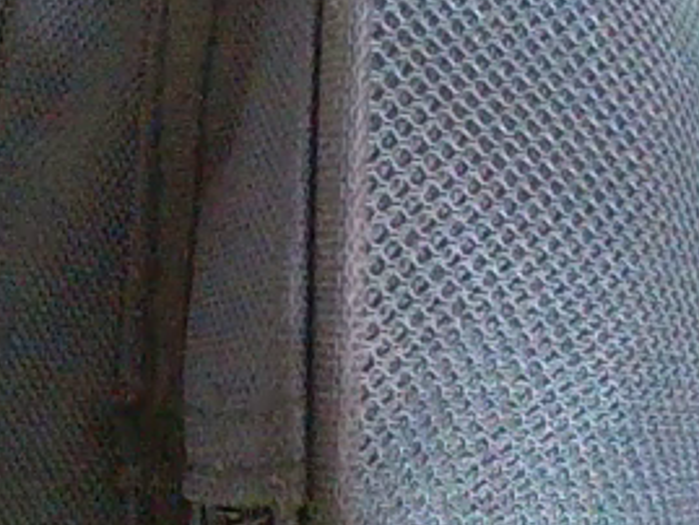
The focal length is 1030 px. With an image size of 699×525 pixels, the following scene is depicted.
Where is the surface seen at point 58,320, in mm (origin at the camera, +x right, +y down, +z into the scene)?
(-32, 6, 111)

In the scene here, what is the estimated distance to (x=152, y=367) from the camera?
0.112 metres

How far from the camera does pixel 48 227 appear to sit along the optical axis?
11.1cm

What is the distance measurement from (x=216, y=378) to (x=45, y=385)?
0.025 meters

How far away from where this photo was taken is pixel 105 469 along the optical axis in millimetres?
112

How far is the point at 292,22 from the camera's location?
0.328ft

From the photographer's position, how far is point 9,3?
0.109 metres

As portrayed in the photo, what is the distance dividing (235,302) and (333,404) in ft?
0.046

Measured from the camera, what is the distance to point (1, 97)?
0.109 metres

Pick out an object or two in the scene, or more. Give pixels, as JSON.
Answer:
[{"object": "mesh pocket", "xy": [591, 237]}]

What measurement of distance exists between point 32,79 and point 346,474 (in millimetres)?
55

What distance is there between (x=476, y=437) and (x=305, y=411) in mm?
23

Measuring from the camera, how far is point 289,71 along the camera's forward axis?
99 millimetres

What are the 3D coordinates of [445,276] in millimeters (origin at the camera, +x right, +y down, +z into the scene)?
(9, 1, 104)

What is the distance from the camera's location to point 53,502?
0.359 ft
